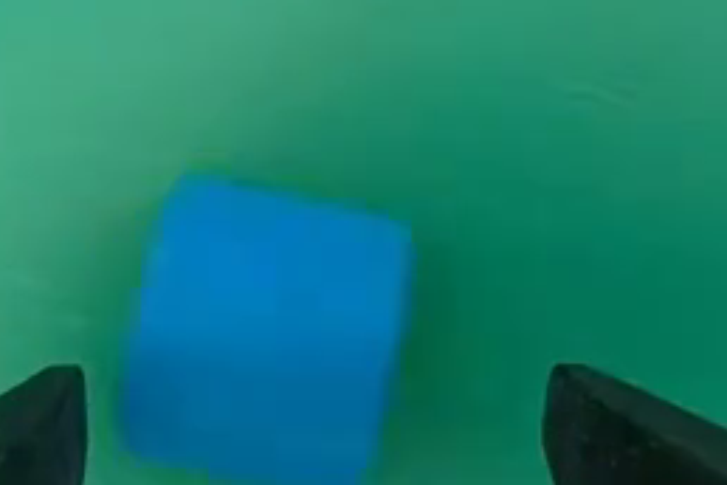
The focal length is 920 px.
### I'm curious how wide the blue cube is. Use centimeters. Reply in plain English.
Width-wise, the blue cube comes in at 3.1 cm.

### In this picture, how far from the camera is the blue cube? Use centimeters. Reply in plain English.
In this image, the depth of the blue cube is roughly 10.7 cm.

